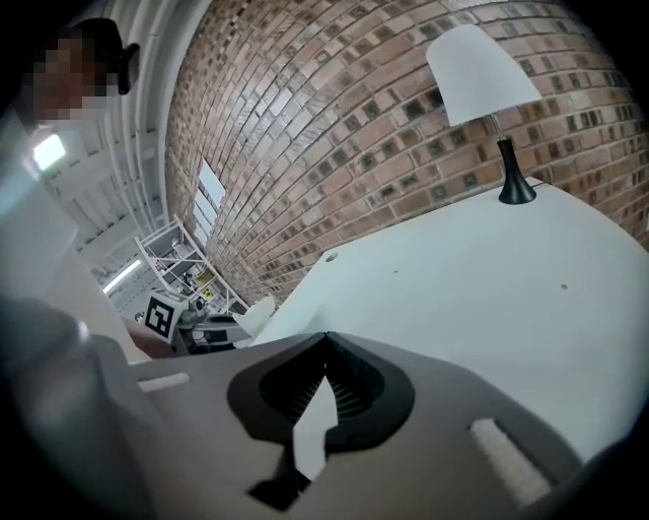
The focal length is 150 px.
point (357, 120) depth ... 35.5 cm.
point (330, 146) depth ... 43.9 cm.
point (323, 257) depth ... 65.2 cm.
